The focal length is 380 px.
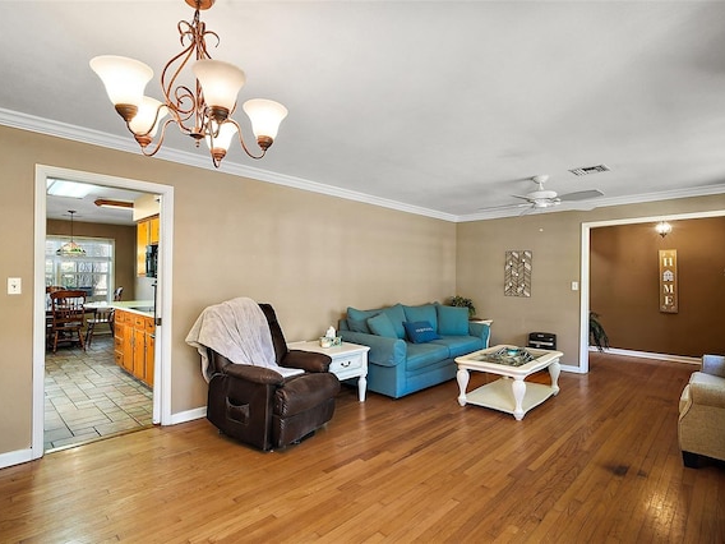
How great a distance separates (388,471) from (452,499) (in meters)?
0.50

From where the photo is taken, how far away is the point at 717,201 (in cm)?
468

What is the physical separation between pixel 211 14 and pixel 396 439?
123 inches

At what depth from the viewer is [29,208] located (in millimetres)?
2815

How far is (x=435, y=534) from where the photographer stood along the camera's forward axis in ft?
6.74

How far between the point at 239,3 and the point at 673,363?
7.70m

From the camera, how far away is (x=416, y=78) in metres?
2.20

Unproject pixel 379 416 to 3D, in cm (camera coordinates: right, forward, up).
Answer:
(17, 377, -142)

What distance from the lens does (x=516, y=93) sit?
237 cm

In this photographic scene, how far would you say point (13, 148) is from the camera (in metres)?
2.75

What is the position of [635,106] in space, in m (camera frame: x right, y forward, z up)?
(1.79, 2.54, 1.09)

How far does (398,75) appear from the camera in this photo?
2171 millimetres

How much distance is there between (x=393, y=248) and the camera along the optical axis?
5908mm

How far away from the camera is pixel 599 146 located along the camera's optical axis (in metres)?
3.29

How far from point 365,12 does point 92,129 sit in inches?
98.8

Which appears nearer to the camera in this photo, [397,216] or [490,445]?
[490,445]

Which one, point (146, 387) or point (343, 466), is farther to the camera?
point (146, 387)

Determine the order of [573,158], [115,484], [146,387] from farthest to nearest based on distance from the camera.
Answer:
[146,387] → [573,158] → [115,484]

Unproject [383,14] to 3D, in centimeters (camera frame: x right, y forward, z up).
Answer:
(9, 166, 111)

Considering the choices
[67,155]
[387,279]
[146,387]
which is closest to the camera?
[67,155]

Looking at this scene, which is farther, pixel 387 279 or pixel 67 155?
pixel 387 279

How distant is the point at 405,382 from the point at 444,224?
11.6 ft

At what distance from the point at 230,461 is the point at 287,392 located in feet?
2.07
